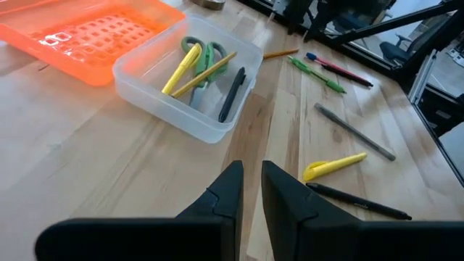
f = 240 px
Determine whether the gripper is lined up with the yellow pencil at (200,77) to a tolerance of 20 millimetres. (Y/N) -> N
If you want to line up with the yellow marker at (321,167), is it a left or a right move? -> right
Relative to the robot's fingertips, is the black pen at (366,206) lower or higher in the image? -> lower
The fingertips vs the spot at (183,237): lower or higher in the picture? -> higher
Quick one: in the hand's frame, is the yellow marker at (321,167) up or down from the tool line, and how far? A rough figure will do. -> down by 82 millimetres
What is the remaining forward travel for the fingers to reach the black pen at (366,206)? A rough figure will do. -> 133 millimetres
